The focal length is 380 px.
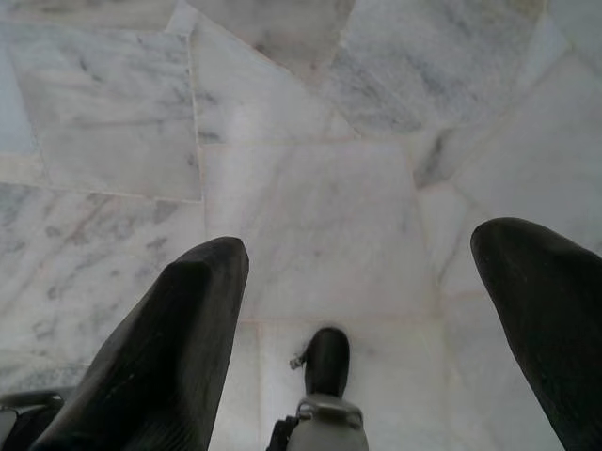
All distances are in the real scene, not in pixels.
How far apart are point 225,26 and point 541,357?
0.761 metres

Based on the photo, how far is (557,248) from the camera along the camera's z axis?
0.243 feet

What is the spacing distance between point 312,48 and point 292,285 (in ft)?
1.401

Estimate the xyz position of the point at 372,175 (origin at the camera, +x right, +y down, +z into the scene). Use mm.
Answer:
(127, -82, 668)

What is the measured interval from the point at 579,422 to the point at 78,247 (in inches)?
30.95

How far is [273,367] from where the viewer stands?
65.5 cm

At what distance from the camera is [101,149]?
0.712 meters

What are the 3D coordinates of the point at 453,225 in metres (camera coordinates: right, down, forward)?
(0.262, 0.006, 0.649)

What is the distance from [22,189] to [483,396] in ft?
2.976

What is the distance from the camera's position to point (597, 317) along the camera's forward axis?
60 mm

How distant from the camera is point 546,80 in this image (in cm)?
65.9

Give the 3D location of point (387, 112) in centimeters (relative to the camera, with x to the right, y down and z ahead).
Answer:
(15.3, -19.4, 67.2)

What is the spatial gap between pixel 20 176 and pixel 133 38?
1.115ft

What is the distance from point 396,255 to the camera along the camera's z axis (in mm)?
653

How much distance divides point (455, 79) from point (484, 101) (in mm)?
64

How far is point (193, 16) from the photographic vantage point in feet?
2.323

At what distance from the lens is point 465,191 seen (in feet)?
2.145

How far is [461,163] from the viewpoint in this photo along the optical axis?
0.659 meters
